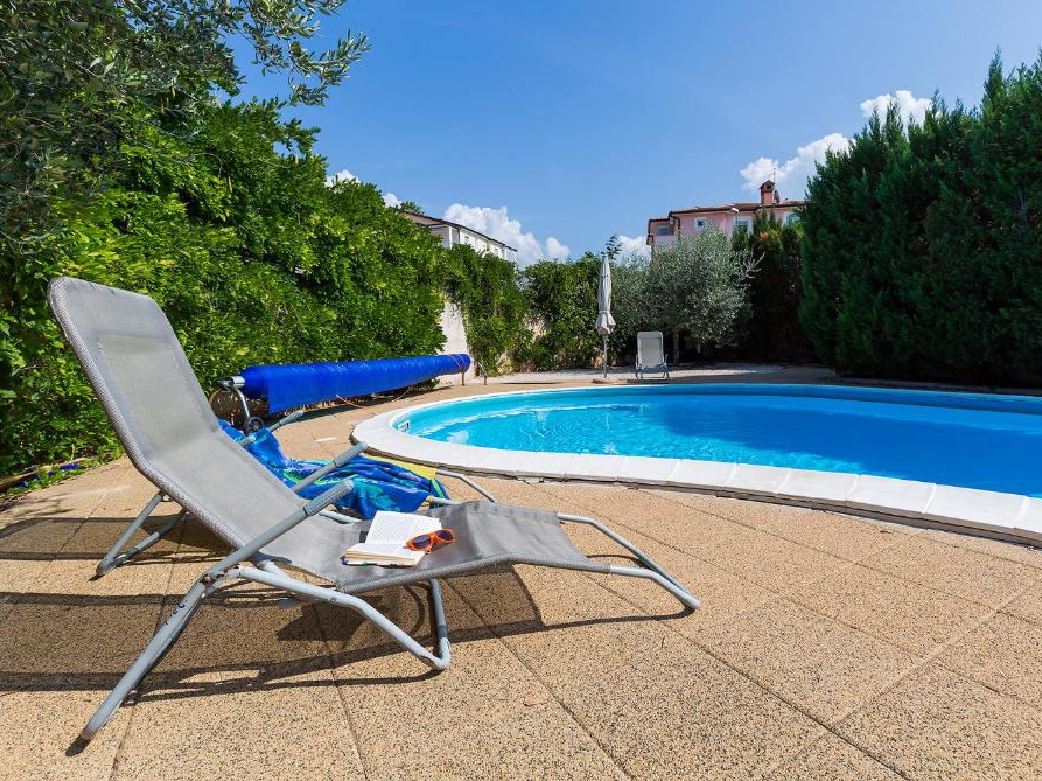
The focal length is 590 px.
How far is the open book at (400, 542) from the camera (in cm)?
214.8
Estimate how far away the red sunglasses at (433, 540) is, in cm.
210.4
